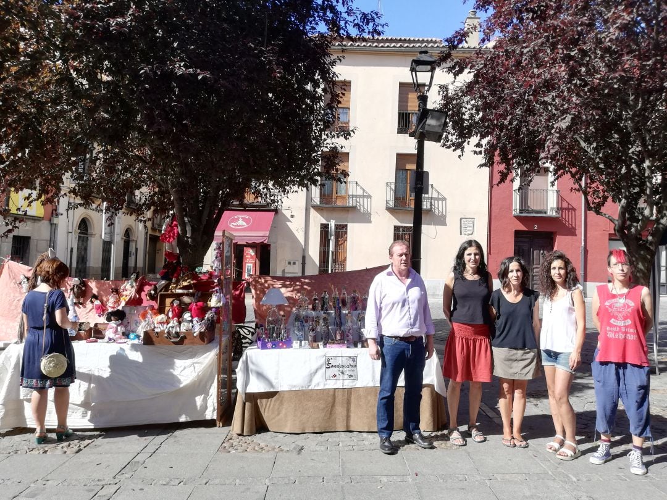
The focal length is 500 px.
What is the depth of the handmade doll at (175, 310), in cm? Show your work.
Opposite edges: (174, 298), (174, 320)
Real size ≈ 19.8 cm
Apparent size = 320 − 298 = 22 px
Distance from the camera = focal length × real size ÷ apparent size = 500 × 19.8 ÷ 22 = 450.0 cm
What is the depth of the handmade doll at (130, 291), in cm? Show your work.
Opposite edges: (133, 273), (130, 305)
Real size ≈ 34.3 cm
Apparent size = √((133 − 130)² + (305 − 273)²) = 32 px
Distance from the camera = focal length × real size ÷ apparent size = 500 × 34.3 ÷ 32 = 535.9 cm
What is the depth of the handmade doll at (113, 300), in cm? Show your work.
Opposite edges: (115, 287), (111, 310)
Real size ≈ 24.0 cm
Apparent size = √((115 − 111)² + (310 − 287)²) = 23 px
Distance from the camera = focal length × real size ÷ apparent size = 500 × 24.0 ÷ 23 = 521.7 cm
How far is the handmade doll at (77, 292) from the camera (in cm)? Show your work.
Opposite edges: (79, 277), (75, 304)
Real size ≈ 28.0 cm
Apparent size = √((79 − 75)² + (304 − 277)²) = 27 px
Distance from the camera = focal length × real size ÷ apparent size = 500 × 28.0 ÷ 27 = 518.5 cm
